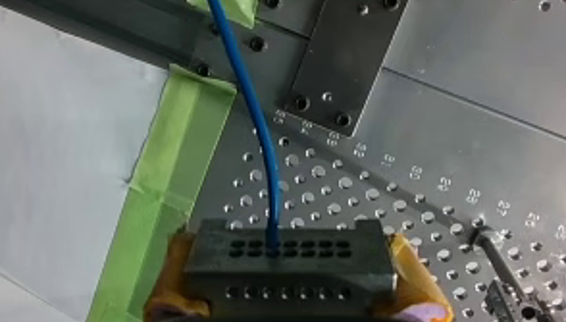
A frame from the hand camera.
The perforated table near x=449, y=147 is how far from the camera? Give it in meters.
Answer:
~0.383 meters
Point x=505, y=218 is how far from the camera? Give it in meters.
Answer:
~0.383 meters
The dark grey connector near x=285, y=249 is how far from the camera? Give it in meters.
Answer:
~0.122 meters
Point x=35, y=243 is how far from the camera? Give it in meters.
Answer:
~0.450 meters
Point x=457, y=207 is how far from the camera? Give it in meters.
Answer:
~0.388 meters
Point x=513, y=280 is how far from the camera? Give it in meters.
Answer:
~0.308 meters
